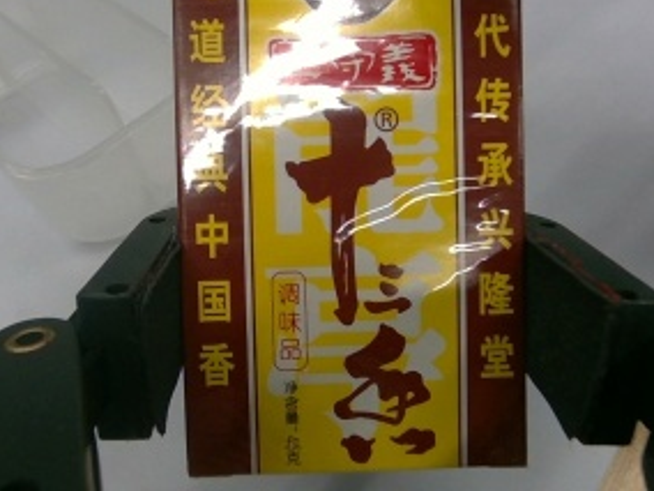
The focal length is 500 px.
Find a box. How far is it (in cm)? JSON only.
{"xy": [348, 35], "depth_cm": 7.4}
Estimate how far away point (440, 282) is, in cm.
7.6
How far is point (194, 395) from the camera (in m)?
0.076
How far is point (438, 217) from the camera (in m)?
0.075
